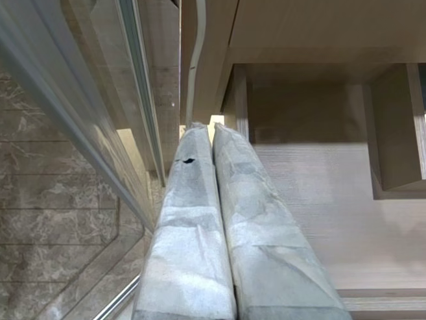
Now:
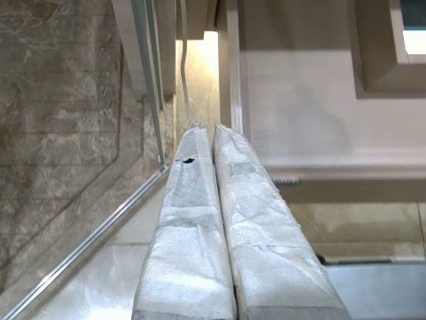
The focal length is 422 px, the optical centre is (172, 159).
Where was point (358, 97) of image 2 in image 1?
[376, 196]
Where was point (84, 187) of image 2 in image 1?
[82, 268]
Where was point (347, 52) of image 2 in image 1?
[363, 147]
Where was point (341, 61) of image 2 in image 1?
[356, 156]
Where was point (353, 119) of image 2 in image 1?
[369, 222]
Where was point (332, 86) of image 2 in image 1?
[348, 184]
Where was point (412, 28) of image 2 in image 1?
out of view
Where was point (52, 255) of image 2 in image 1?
out of view
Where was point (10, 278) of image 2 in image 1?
out of view
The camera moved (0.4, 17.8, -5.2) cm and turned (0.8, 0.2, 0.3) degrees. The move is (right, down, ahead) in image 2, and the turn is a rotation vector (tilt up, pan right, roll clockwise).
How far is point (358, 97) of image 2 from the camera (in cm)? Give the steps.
Match in image 1: (376, 196)
Lens distortion: small
Corrected for the turn = (376, 196) rotated by (-0.8, -0.2, -0.3) degrees = (375, 201)
Parallax in y = 201 − 97 = 104 px
Pixels from centre = 201 − 159 = 42 px
Depth = (focal length × move down − pixels from centre × move ahead) / parallax = (422 × 17.8 − 42 × (-5.2)) / 104 = (7511.6 − (-218.4)) / 104 = 7730 / 104 = 74.3 cm
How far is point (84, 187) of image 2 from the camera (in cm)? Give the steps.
Match in image 1: (82, 268)
Lens distortion: small
Corrected for the turn = (82, 268) rotated by (-0.8, -0.2, -0.3) degrees = (81, 275)
Parallax in y = 275 − 187 = 88 px
Pixels from centre = 275 − 159 = 116 px
Depth = (focal length × move down − pixels from centre × move ahead) / parallax = (422 × 17.8 − 116 × (-5.2)) / 88 = (7511.6 − (-603.2)) / 88 = 8114.8 / 88 = 92.2 cm
